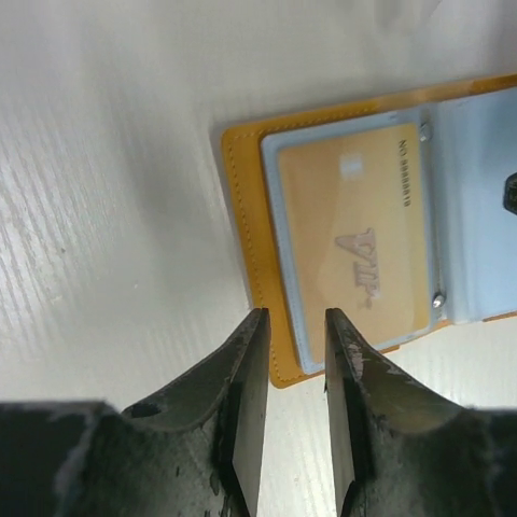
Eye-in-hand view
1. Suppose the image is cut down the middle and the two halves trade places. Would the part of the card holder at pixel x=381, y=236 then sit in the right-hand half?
no
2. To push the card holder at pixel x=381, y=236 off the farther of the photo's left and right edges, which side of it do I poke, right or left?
right
